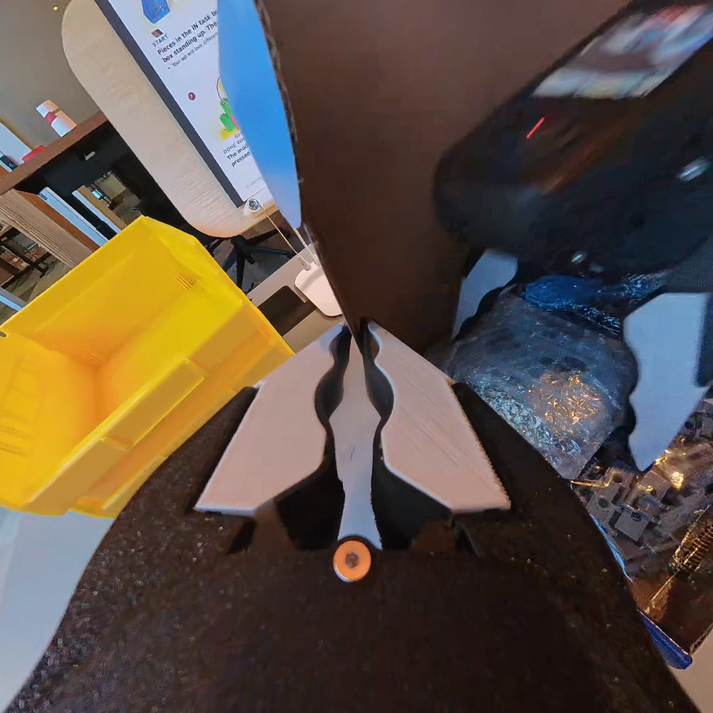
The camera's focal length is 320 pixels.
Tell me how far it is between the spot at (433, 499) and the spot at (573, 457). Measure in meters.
0.15
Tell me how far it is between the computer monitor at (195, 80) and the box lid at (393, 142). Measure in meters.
0.34
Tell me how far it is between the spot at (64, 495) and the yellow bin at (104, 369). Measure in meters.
0.27
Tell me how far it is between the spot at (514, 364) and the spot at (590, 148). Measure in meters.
0.16
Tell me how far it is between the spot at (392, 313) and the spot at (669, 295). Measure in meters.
0.12
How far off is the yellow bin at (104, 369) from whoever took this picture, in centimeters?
45
